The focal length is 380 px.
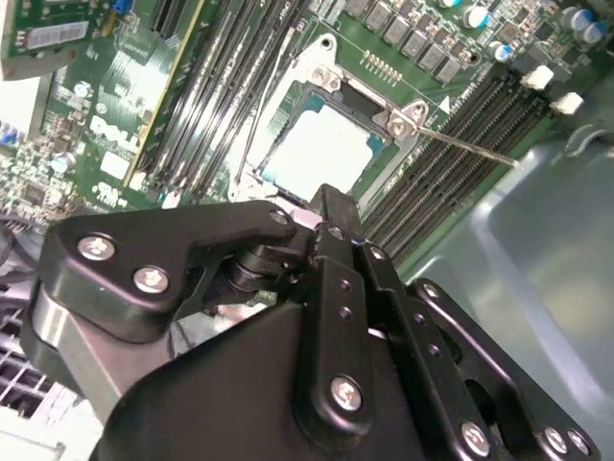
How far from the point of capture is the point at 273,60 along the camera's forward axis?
0.597 feet

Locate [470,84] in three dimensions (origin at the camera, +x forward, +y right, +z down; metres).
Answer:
(0.186, 0.081, -0.071)

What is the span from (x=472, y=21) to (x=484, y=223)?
0.339ft

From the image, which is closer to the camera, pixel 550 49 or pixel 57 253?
pixel 57 253

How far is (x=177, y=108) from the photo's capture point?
193 millimetres

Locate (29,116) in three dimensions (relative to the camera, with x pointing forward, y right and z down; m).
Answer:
(0.193, -0.142, -0.058)

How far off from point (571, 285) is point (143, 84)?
0.21 meters

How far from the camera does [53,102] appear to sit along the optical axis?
7.75 inches

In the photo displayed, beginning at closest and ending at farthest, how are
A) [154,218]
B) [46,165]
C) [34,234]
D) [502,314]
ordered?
[154,218] < [502,314] < [46,165] < [34,234]

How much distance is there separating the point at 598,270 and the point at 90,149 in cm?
24.8

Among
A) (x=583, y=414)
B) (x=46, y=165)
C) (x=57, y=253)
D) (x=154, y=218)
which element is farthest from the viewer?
(x=46, y=165)

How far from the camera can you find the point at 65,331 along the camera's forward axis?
0.214 ft

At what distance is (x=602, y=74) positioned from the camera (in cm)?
18.2

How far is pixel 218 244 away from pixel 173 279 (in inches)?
0.84

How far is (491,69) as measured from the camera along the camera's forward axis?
181 millimetres

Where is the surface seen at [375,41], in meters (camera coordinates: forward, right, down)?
(0.177, 0.033, -0.088)

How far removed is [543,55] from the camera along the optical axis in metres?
0.17

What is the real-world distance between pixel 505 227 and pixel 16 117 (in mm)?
260

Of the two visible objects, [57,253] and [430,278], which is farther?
[430,278]

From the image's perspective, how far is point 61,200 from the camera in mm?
226

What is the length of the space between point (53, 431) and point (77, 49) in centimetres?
21.5

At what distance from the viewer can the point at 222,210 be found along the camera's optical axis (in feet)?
0.33

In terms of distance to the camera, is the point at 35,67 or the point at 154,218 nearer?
the point at 154,218
